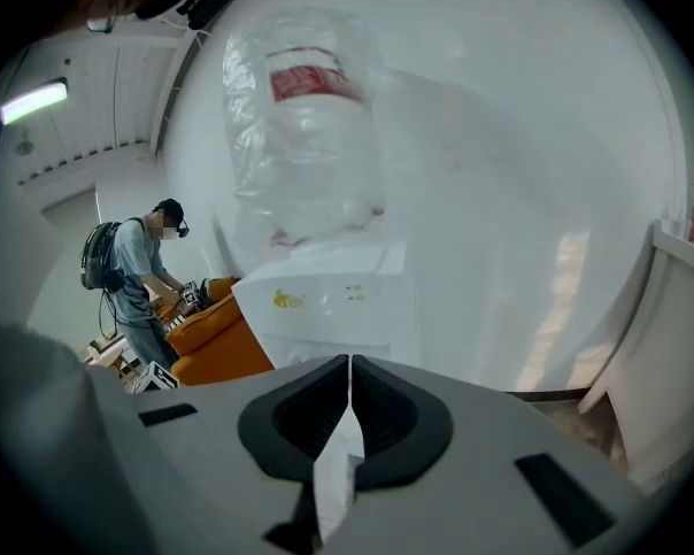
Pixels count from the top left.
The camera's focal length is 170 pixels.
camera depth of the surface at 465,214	0.37 m
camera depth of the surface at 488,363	0.50 m
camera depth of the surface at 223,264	1.29 m
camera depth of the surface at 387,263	0.19 m
